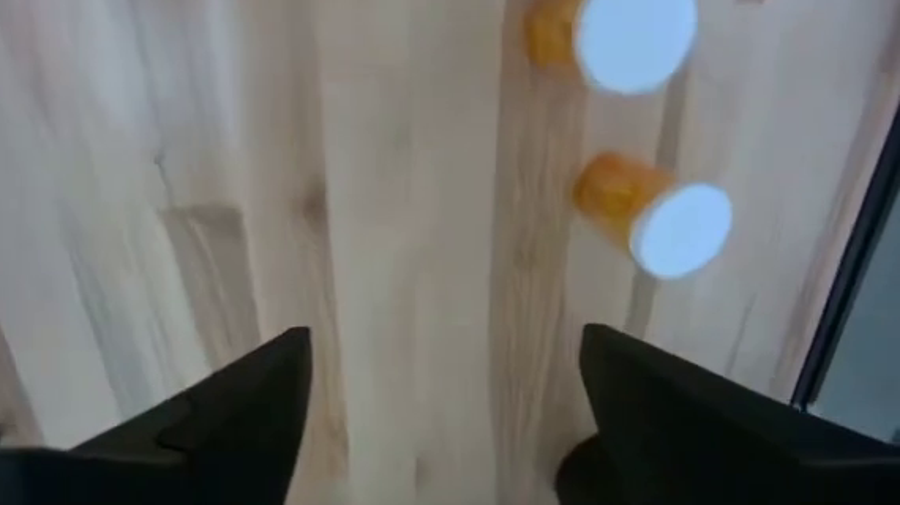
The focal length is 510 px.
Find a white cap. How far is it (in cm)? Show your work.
Position in the image: (684, 224)
Edges: (644, 268), (723, 190)
Span in the image = √((723 - 644)² + (268 - 190)²) = 111 px
Actual span ≈ 4.5 cm
Distance = focal length × actual span / span in the image = 510 × 4.5 / 111 = 20.7 cm
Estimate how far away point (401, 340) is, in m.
0.303
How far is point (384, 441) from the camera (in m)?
0.331
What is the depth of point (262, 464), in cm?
7.9
